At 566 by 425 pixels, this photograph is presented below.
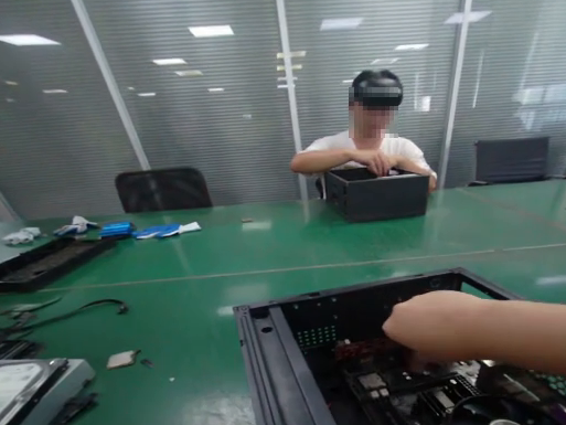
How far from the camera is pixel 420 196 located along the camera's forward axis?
1143 millimetres

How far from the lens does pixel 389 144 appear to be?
1561 mm

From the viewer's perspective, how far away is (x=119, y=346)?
1.757ft

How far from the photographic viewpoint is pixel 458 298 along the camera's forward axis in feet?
0.834

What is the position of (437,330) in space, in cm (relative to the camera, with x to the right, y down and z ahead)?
(12.2, 12.1, 24.2)

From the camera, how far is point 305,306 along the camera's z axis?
36.9 centimetres

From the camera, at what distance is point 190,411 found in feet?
1.213

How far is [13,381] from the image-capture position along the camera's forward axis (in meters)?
0.391

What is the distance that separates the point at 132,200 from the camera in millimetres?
2389

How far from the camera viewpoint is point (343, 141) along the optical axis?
5.175ft
